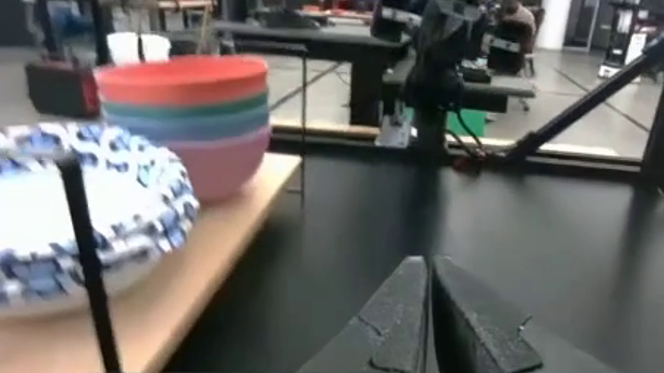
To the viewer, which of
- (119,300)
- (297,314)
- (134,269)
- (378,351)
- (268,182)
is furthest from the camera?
(268,182)

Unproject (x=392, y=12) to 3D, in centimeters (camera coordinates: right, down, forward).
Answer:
(7.3, -20.4, 55.7)

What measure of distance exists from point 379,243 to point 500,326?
0.433 m

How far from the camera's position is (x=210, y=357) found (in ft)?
1.139

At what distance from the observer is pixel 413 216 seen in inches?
22.04

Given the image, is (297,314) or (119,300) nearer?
(119,300)

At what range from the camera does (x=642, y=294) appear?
415mm

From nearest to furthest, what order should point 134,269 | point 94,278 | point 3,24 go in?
point 94,278 → point 134,269 → point 3,24

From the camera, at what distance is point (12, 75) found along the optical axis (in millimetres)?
4940

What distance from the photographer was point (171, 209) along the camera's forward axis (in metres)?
0.328

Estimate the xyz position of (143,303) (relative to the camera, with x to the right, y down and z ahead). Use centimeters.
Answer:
(-12.5, 7.8, 33.1)

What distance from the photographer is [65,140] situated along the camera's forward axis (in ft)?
1.328

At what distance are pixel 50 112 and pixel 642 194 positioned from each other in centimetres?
425.7

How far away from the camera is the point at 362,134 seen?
32.78 inches

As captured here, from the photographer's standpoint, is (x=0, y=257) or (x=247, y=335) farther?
(x=247, y=335)

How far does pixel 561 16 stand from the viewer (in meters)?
4.308

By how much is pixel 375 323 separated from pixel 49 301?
25.8 cm

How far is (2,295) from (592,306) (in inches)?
16.77

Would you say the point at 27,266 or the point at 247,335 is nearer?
the point at 27,266

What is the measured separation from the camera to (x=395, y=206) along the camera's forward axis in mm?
585

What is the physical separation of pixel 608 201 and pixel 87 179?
61.1 centimetres

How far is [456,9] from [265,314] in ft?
1.321

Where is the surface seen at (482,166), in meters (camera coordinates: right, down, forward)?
(0.236, -0.031, 0.725)
